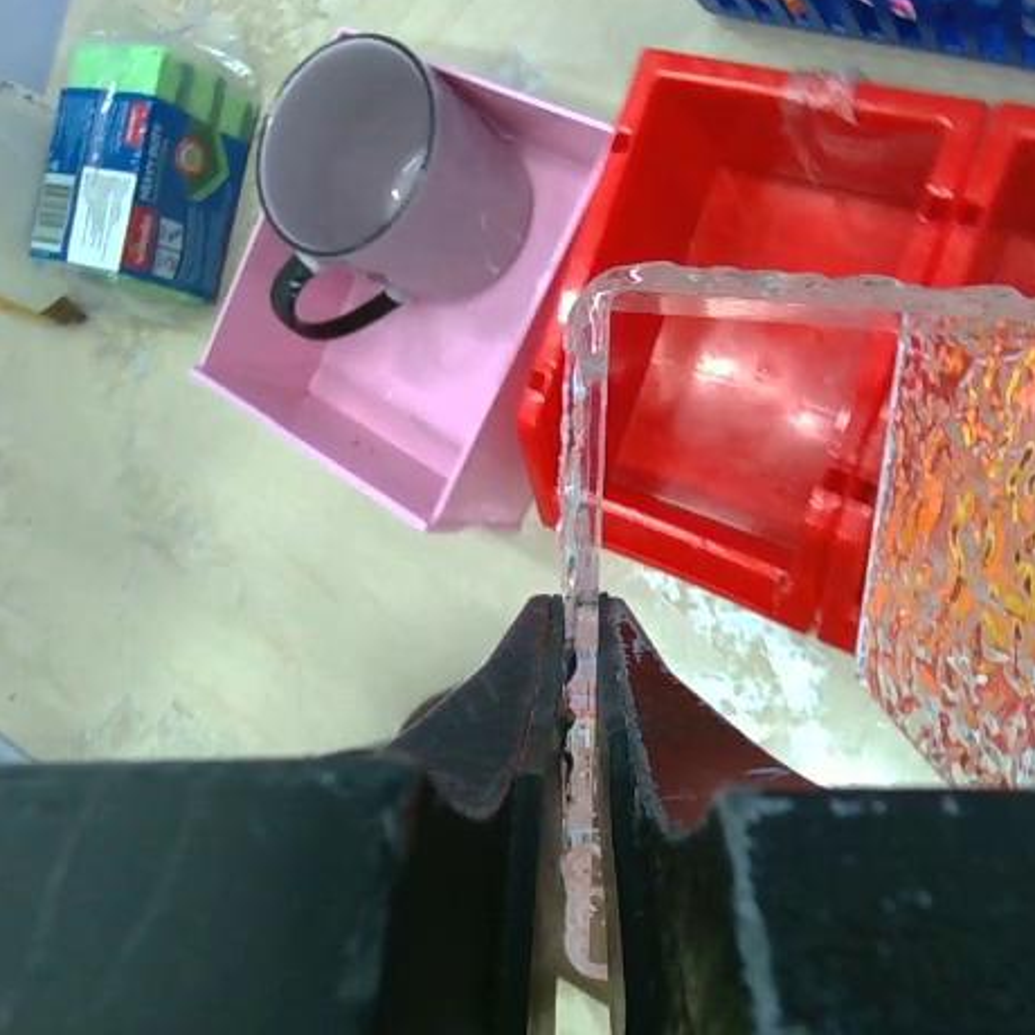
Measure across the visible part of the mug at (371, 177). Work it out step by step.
Physical size: about 10.5 cm
Edge pixels: (265, 212), (502, 135)
Apparent size = sqrt((502 - 265)^2 + (212 - 135)^2) = 249 px
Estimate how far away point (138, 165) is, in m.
0.43
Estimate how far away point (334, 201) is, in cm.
39.7
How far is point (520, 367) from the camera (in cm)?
34.4
